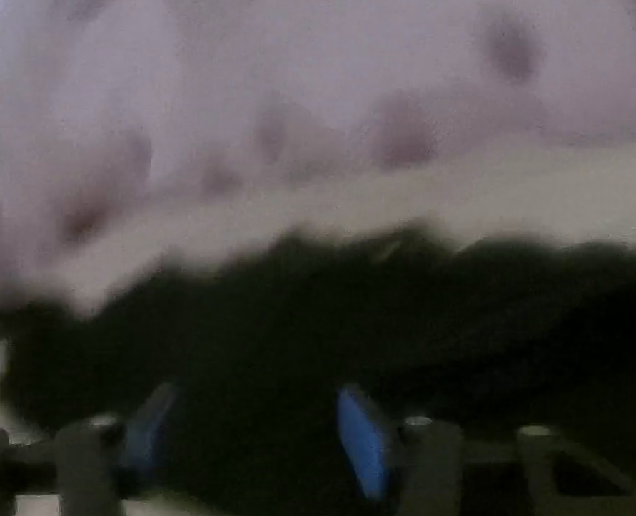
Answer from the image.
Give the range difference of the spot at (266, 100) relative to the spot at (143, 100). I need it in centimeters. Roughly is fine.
-9 cm

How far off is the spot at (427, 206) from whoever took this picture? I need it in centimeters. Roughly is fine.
47 cm

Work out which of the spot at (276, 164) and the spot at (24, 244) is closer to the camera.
The spot at (276, 164)

